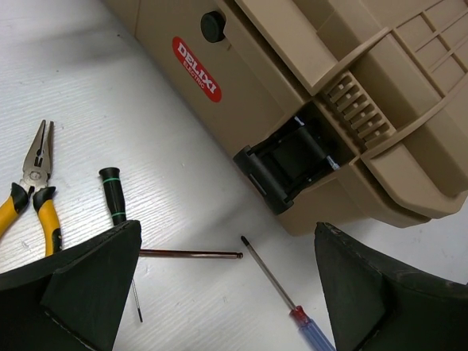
Prompt: I need the yellow-handled pliers at pixel (x=37, y=162) at the tan ribbed plastic toolbox at pixel (x=387, y=82). Do I move it left or right in the picture? Format: JSON
Response: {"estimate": "right"}

Prompt: Given the location of the blue-handled screwdriver at pixel (x=325, y=349), what camera-frame translation (left/right, up/down, forward/back) would bring the yellow-handled pliers at pixel (x=37, y=162) to it? Report lengths in cm. Positive means right and down and forward. Format: JSON
Response: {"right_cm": 27.9, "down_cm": 19.7, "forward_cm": 5.0}

Prompt: Picture-wise, is the tan ribbed plastic toolbox at pixel (x=387, y=82) up or down from the yellow-handled pliers at pixel (x=37, y=162)? Format: JSON
Response: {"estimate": "up"}

Prompt: The tan ribbed plastic toolbox at pixel (x=387, y=82) doesn't move, so does the blue-handled screwdriver at pixel (x=325, y=349) have to travel farther from the camera or closer to the camera to get to it? Format: JSON
Response: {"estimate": "closer"}

